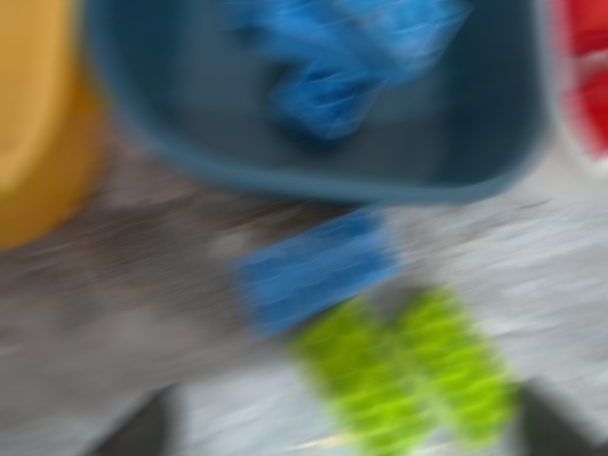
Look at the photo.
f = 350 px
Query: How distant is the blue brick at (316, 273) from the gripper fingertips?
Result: Roughly 2.4 in.
